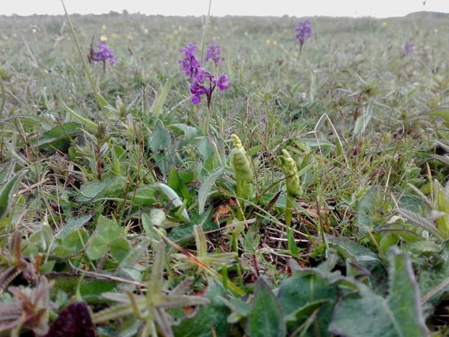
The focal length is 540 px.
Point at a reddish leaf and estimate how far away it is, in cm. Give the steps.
Location: (73, 322)
Opposite edges: (45, 335), (90, 316)
Size in pixels = sqrt((90 - 45)**2 + (335 - 316)**2) = 49 px
True size ~ 1.6 cm
Distance from the camera = focal length * true size / size in pixels = 540 * 1.6 / 49 = 17.6 cm
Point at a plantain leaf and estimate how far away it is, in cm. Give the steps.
Location: (207, 188)
Opposite edges: (198, 212), (219, 167)
Size in pixels = sqrt((219 - 198)**2 + (212 - 167)**2) = 50 px
True size ~ 2.2 cm
Distance from the camera = focal length * true size / size in pixels = 540 * 2.2 / 50 = 23.8 cm
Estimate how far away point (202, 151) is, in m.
0.281
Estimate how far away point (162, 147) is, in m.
0.291
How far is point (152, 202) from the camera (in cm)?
25.1
